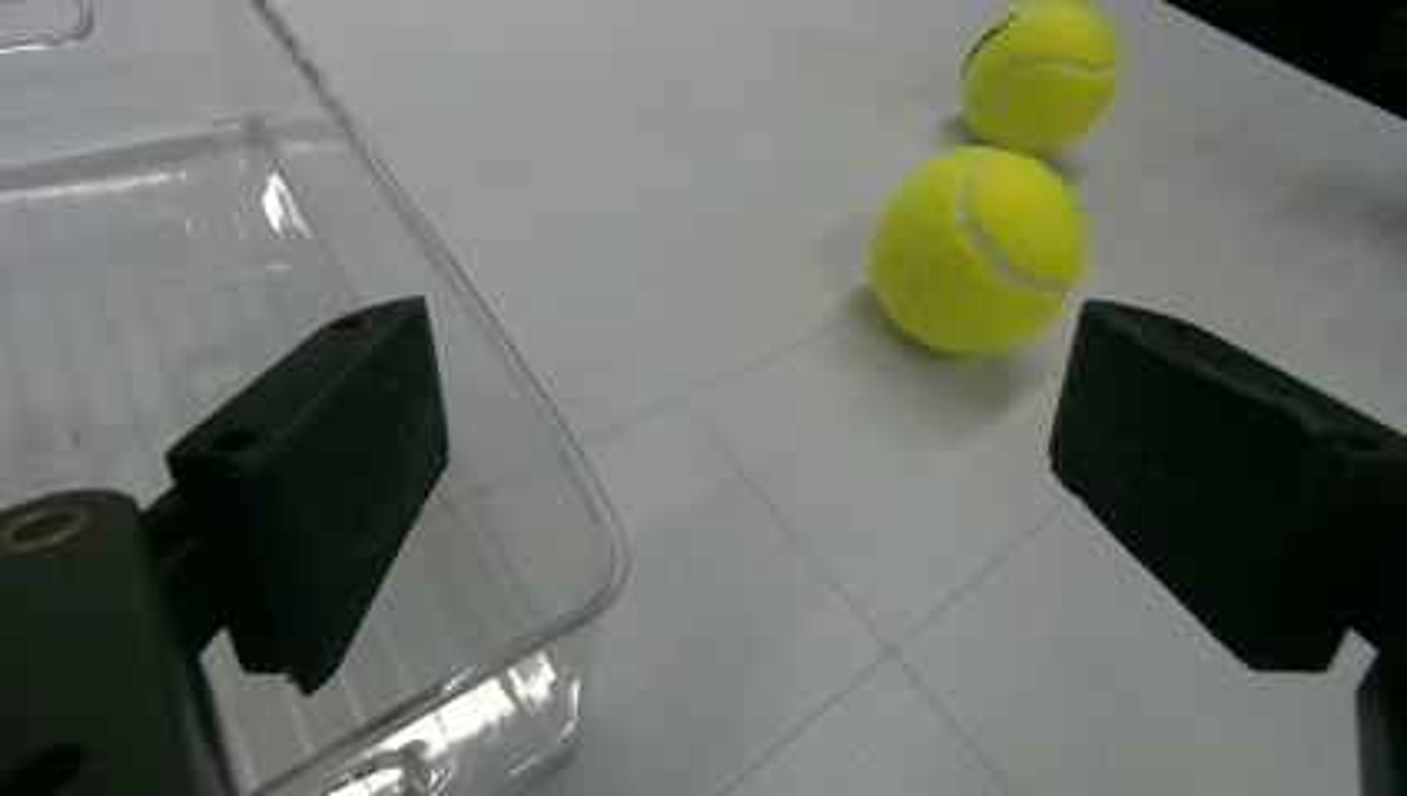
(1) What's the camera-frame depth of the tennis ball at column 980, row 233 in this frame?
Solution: Depth: 20.7 cm.
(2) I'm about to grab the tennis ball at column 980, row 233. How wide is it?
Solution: Somewhere near 6.1 cm.
